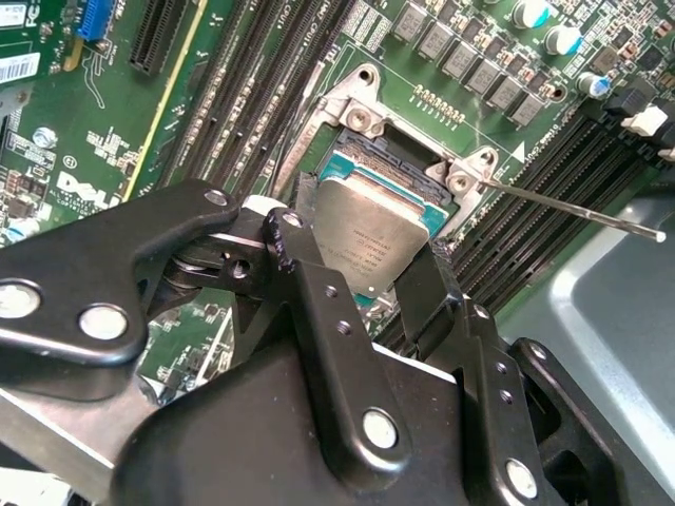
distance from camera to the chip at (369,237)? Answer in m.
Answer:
The depth is 0.145 meters.
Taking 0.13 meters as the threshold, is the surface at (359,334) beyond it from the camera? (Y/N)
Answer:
N
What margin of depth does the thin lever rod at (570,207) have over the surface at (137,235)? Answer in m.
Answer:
The thin lever rod at (570,207) is 0.042 meters farther back.
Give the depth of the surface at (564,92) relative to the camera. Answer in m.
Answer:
Somewhere near 0.149 meters.
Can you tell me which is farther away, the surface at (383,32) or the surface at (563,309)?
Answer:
The surface at (563,309), I'd say.
